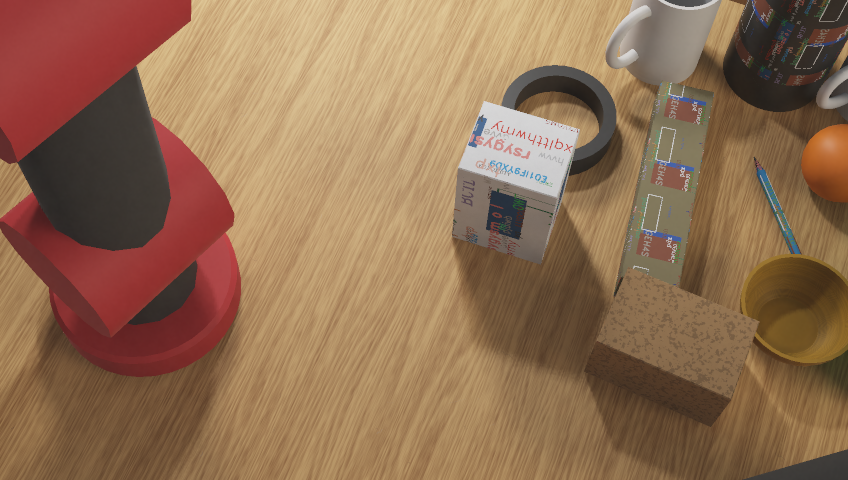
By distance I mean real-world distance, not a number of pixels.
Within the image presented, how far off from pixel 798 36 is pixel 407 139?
0.329m

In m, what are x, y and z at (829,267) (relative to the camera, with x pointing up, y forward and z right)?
(-0.021, 0.896, 0.315)

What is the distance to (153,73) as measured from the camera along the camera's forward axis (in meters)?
1.014

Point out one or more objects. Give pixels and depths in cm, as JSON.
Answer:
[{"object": "box", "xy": [667, 184], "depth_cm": 93.0}]

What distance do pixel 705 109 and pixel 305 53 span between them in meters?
0.352

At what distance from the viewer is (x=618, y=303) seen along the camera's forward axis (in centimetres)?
85.3

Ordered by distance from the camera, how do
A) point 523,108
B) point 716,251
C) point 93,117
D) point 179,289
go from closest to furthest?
point 93,117
point 179,289
point 716,251
point 523,108

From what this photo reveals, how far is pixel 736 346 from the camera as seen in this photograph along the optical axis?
0.839 m

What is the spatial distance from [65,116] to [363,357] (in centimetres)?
37.6

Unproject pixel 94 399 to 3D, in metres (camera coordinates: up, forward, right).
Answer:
(-0.121, 0.875, -0.250)

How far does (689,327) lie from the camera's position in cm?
84.5

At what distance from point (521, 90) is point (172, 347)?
0.364 metres

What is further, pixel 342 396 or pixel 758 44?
pixel 758 44

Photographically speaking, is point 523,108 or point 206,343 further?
point 523,108

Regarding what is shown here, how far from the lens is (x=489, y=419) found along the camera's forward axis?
2.867 ft

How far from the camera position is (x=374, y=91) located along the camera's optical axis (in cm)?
101.0

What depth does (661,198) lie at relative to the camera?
924 mm

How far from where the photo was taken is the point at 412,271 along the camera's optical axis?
0.930 meters
